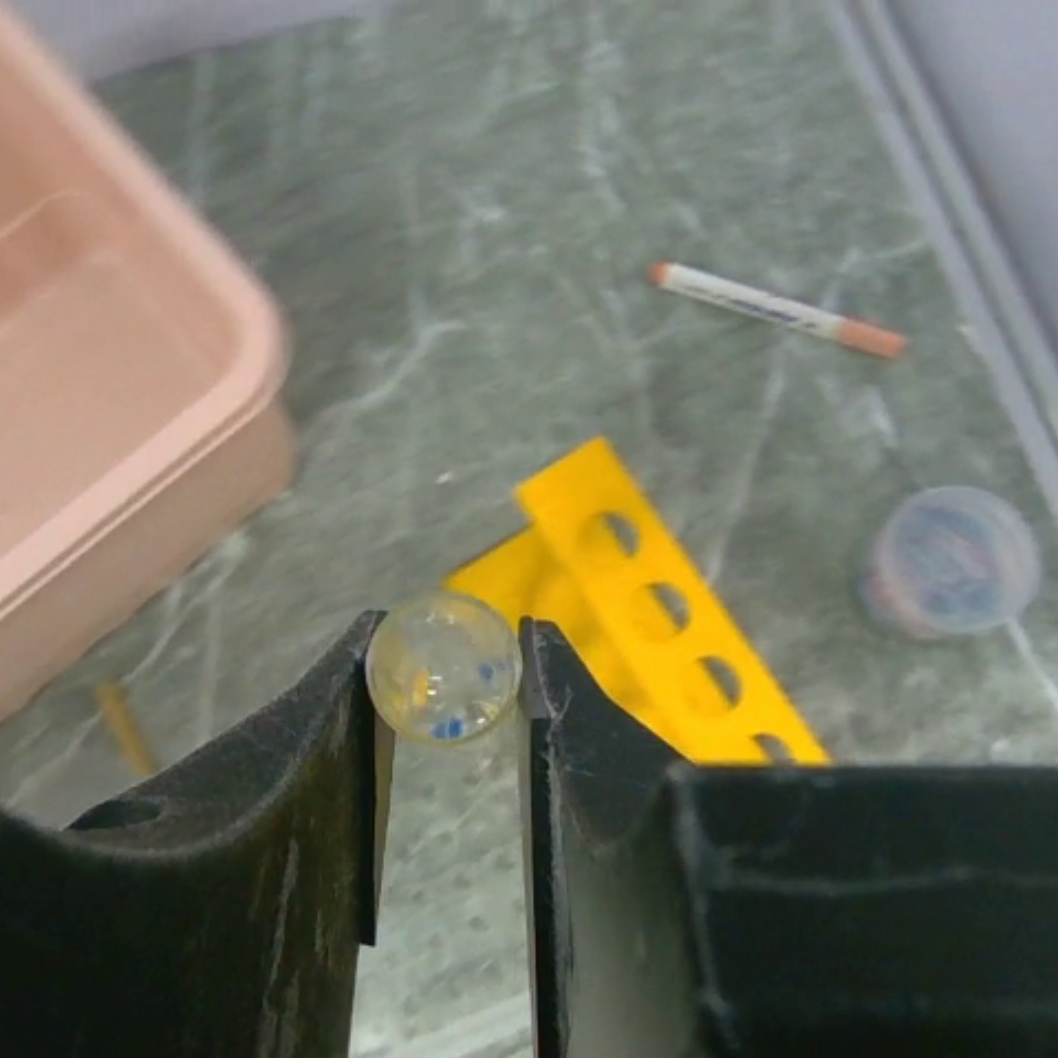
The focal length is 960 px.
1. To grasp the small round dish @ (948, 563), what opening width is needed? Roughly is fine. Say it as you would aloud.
Sixty-six millimetres.
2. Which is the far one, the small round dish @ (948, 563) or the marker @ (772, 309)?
The marker.
